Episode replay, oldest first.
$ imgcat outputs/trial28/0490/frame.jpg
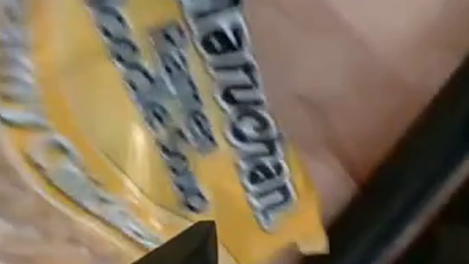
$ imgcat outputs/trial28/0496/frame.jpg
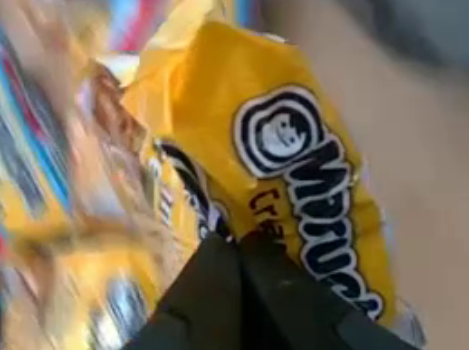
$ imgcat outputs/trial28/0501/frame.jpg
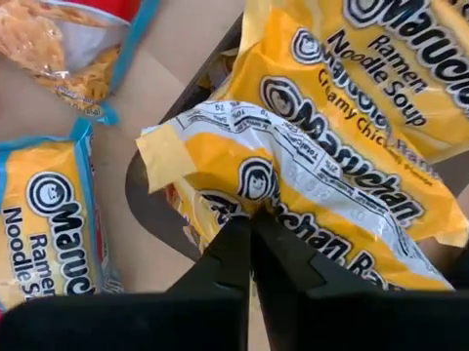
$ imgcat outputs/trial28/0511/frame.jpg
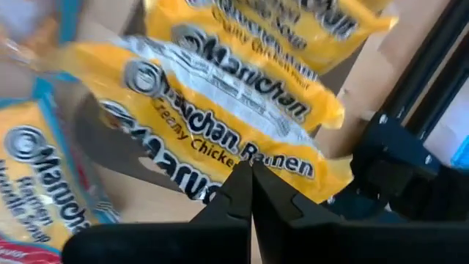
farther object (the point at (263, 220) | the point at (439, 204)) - the point at (439, 204)
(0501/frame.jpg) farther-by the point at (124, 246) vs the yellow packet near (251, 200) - 114 millimetres
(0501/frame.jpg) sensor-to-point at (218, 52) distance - 193 millimetres
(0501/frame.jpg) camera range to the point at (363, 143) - 133 millimetres
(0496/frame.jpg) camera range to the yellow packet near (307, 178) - 104 millimetres
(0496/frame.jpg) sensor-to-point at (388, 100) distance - 253 millimetres
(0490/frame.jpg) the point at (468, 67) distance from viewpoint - 177 millimetres
